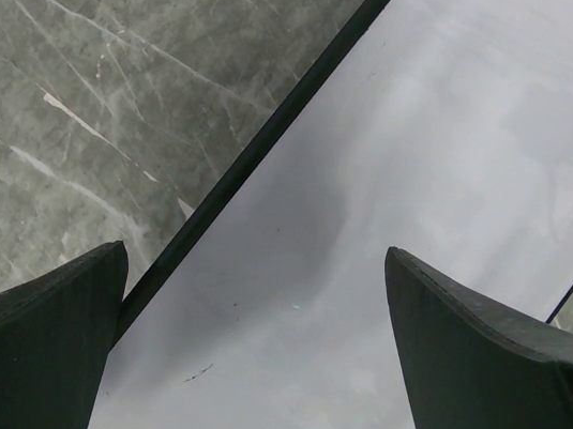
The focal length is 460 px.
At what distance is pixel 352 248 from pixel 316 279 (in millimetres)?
19

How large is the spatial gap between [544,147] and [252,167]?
0.583 ft

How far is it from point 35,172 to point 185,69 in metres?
0.12

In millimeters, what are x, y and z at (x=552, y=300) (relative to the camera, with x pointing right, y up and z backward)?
(191, -62, -338)

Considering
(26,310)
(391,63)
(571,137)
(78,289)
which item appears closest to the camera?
(26,310)

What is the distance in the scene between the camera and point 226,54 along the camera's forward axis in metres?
0.32

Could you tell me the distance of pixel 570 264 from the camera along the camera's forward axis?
13.00 inches

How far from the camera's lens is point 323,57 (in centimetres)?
14.9

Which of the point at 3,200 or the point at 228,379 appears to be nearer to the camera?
the point at 228,379

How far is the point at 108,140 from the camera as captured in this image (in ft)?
1.00

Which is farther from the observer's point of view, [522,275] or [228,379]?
[522,275]

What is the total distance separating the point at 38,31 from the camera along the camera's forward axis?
0.29 m

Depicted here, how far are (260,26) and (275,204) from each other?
0.696 ft

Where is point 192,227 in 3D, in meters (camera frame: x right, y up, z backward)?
(-0.029, -0.004, -0.140)

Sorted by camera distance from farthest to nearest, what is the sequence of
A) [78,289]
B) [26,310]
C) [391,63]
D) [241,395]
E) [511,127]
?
[511,127], [241,395], [391,63], [78,289], [26,310]

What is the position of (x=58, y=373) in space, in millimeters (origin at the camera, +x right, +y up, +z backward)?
(-51, -35, -101)

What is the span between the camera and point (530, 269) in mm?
294

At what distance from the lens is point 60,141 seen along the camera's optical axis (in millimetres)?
300

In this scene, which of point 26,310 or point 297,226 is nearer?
point 26,310

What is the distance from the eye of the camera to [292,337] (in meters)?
0.18

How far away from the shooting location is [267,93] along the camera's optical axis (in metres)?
0.33

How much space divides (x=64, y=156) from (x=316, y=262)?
8.25 inches

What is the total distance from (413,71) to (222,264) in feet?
0.32
